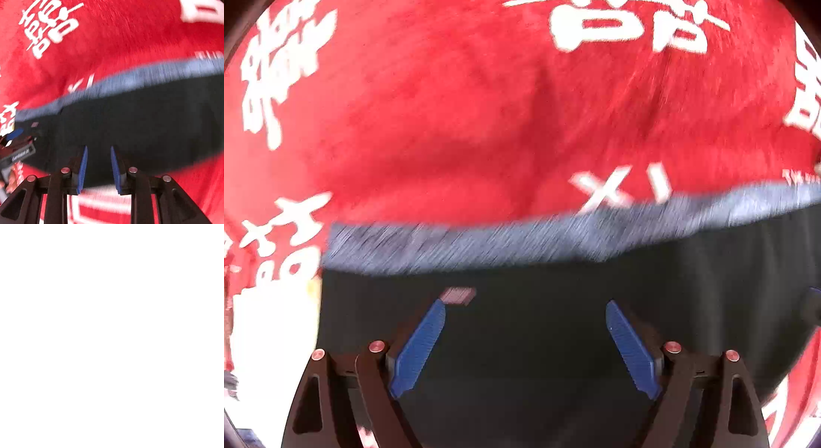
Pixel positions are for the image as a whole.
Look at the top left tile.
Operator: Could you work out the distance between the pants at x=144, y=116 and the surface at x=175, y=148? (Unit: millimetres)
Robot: 68 millimeters.
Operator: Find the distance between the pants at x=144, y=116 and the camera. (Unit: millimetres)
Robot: 172 millimeters.
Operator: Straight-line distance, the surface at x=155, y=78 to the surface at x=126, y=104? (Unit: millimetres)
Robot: 71 millimeters.
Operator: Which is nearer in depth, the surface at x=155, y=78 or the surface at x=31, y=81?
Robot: The surface at x=155, y=78.
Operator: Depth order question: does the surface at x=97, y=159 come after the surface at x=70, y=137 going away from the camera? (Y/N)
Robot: N.
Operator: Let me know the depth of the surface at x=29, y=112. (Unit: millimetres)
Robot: 304 millimeters.
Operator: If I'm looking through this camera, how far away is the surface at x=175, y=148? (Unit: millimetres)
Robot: 139 millimeters.
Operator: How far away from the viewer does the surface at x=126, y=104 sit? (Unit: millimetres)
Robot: 192 millimeters.
